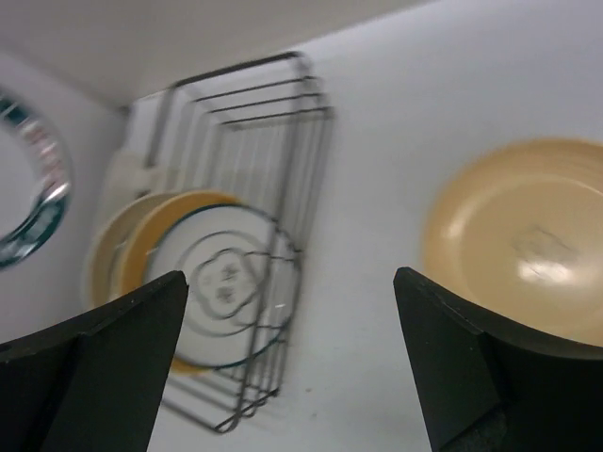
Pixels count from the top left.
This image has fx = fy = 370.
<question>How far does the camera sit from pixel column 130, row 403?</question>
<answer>About 10.0 centimeters.</answer>
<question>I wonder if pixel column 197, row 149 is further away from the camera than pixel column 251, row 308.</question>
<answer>Yes.</answer>
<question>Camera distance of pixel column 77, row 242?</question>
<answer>About 81.1 centimeters.</answer>
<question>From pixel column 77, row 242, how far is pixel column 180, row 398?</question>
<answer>About 47.4 centimeters.</answer>
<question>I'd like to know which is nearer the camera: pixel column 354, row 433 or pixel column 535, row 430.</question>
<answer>Pixel column 535, row 430.</answer>
